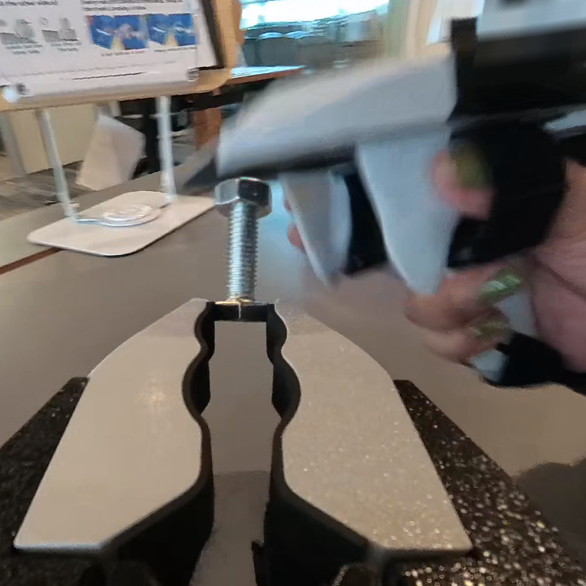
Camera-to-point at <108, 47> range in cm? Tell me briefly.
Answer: Looks like 49.9 centimetres.
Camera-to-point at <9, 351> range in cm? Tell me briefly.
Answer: Looks like 32.0 centimetres.
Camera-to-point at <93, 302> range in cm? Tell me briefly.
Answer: Looks like 39.1 centimetres.
